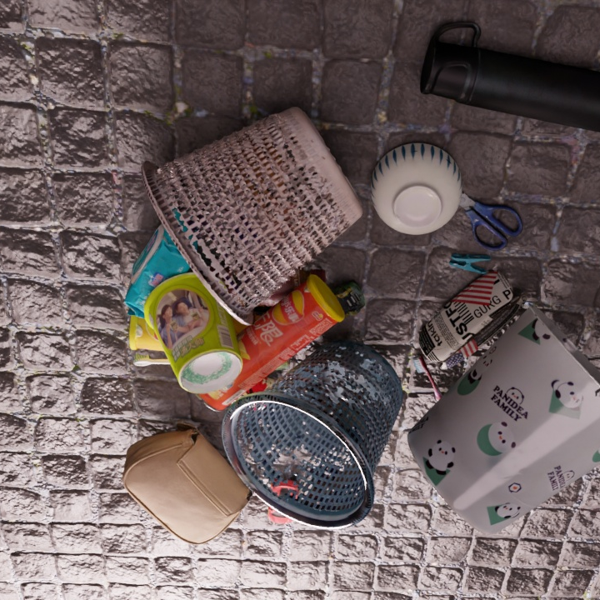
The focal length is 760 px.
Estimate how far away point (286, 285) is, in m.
1.01
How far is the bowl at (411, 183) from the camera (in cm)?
95.5
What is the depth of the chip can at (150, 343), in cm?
106.9
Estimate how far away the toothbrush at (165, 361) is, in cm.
109.4
